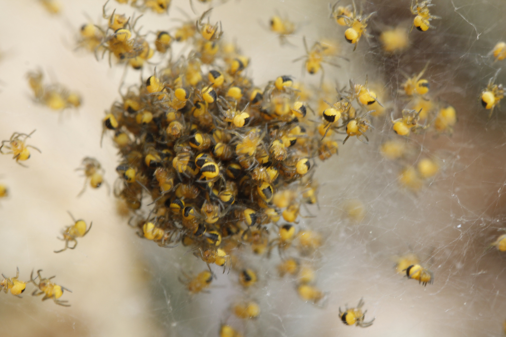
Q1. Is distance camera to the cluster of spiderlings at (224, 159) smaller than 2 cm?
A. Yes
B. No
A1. B

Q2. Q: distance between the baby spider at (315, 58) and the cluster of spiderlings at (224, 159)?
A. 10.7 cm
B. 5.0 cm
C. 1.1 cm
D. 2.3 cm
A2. C

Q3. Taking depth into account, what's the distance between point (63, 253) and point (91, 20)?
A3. 1.8 cm

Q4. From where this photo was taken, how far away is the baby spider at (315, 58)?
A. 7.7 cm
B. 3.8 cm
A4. B

